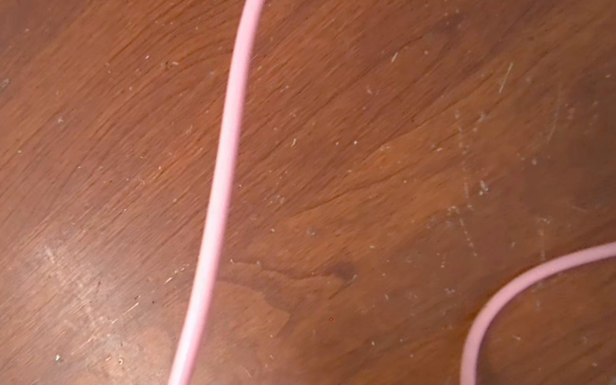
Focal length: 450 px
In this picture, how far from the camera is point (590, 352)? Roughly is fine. 0.18 m.
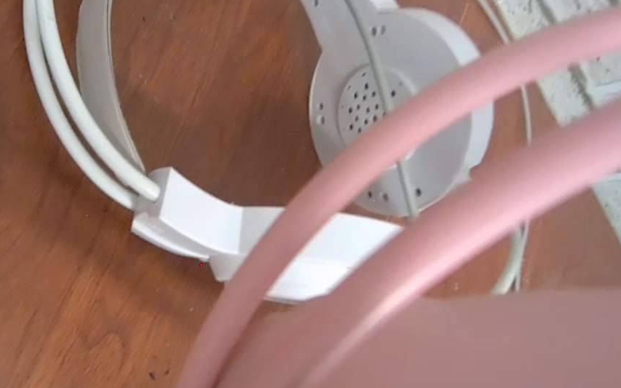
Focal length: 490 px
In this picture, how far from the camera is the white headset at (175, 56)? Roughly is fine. 0.24 m.
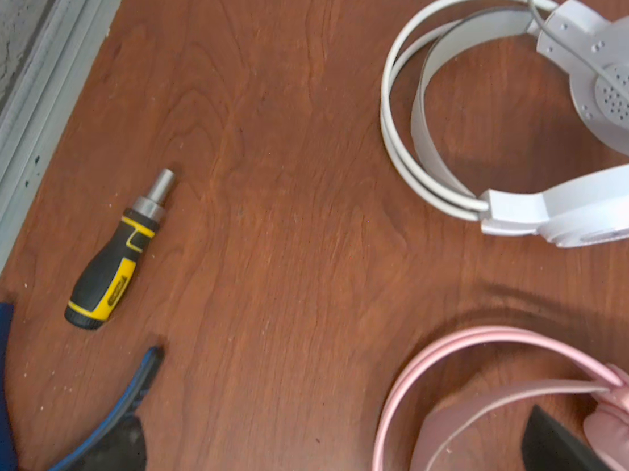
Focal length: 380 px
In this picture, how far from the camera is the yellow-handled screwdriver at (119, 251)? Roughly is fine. 0.28 m.
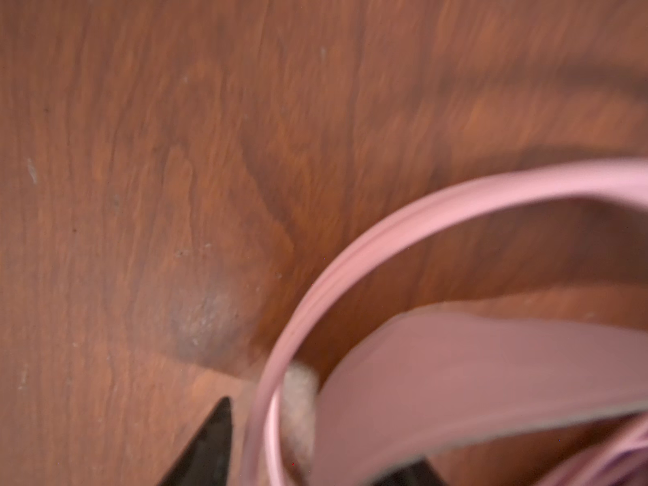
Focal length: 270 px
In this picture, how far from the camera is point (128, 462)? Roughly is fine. 0.11 m.
